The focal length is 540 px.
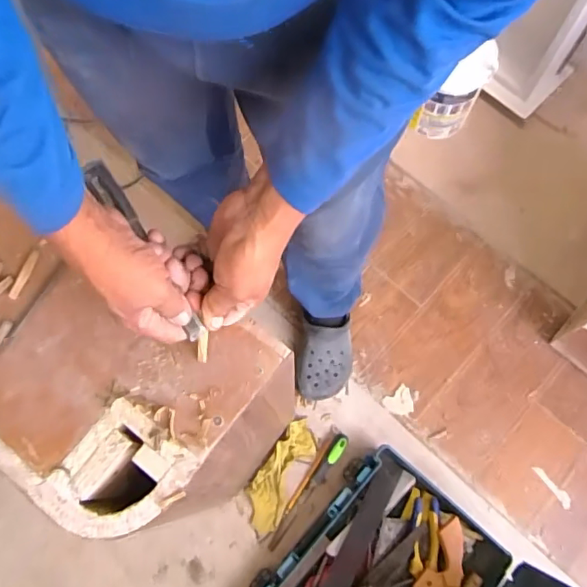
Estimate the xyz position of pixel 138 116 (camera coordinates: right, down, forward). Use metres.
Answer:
(-0.191, -0.218, 0.665)

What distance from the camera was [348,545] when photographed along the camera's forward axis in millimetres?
984

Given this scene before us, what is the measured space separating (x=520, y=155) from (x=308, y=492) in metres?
0.930

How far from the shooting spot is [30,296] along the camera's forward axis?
53.9 cm

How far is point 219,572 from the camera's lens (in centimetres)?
100.7

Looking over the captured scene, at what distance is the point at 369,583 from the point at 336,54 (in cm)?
89.6

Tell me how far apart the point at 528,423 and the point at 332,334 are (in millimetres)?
442

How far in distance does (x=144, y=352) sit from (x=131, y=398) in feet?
0.146

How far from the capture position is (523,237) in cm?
124.2

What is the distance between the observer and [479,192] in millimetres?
1287

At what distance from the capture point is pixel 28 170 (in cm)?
35.8

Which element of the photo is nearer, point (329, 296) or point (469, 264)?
point (329, 296)

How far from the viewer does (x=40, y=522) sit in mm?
1032

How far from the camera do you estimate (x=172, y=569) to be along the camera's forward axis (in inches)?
40.06

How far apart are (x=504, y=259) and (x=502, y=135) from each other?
1.076ft

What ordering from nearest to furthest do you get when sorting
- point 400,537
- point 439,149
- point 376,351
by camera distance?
point 400,537 < point 376,351 < point 439,149

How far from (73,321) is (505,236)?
1.016 meters

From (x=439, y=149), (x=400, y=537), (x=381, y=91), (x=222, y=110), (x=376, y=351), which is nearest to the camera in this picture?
(x=381, y=91)

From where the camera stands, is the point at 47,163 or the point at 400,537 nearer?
the point at 47,163

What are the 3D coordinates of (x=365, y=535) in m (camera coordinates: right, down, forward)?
(0.133, 0.444, 0.990)

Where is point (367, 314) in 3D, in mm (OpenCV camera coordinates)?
(163, 46, 1189)

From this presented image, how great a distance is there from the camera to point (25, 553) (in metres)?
1.016

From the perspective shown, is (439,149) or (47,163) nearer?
(47,163)
